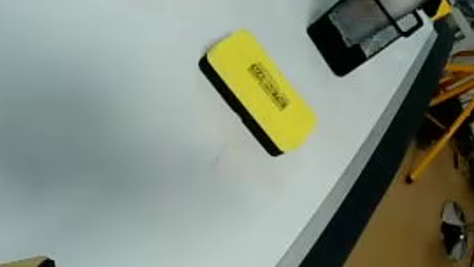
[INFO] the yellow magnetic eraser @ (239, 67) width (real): 0.052 m
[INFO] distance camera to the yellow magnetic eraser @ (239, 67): 0.309 m
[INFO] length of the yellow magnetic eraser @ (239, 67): 0.110 m
